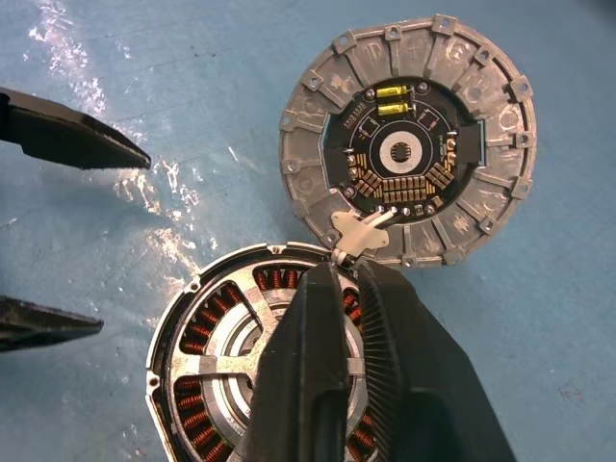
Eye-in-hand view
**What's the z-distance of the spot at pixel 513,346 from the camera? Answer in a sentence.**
The depth is 18.9 centimeters.

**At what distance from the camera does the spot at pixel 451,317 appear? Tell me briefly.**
19.0 centimeters, roughly.

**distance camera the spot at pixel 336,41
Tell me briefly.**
Maybe 13.9 centimeters.

